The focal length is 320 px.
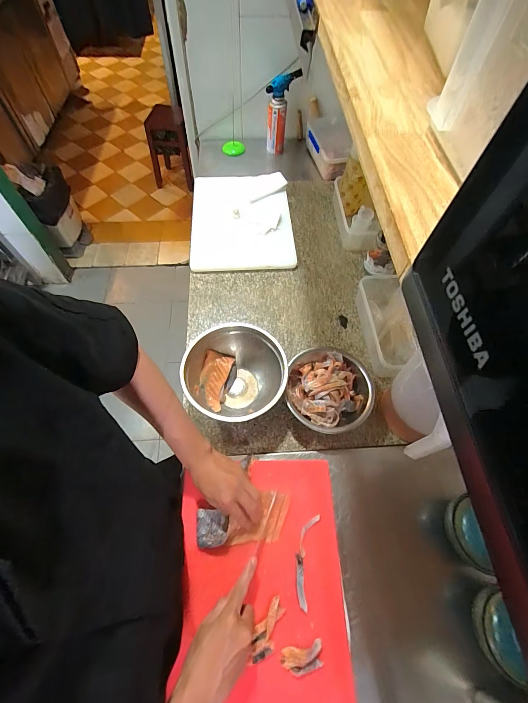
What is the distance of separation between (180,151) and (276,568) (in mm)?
2633

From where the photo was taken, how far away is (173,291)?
2155 millimetres

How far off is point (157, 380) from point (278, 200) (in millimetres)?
778

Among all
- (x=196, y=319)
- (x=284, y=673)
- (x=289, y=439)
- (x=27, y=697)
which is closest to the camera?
(x=27, y=697)

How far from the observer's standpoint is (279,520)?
594 millimetres

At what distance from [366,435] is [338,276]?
0.446 meters

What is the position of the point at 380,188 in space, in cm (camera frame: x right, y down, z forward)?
(8.8, -12.4, 24.0)

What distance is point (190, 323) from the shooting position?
2.729 ft

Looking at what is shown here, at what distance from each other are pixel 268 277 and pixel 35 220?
1876 mm

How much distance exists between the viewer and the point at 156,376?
1.722ft

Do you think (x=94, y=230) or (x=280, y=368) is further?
(x=94, y=230)

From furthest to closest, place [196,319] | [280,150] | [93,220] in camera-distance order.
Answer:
[93,220], [280,150], [196,319]

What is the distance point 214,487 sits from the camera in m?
0.543

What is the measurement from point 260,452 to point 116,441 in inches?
14.88

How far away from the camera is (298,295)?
0.878m

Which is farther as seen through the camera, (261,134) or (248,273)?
(261,134)

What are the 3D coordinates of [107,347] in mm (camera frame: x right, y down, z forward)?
(-199, -6, 403)

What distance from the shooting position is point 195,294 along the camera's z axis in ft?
2.874

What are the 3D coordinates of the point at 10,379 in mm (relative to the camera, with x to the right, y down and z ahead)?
(-192, 21, 242)

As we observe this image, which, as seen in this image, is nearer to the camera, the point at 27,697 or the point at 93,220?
the point at 27,697

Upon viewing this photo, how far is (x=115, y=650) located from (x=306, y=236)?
0.978 metres

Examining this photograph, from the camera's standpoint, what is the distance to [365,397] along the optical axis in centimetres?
71.2

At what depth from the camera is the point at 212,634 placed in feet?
1.446
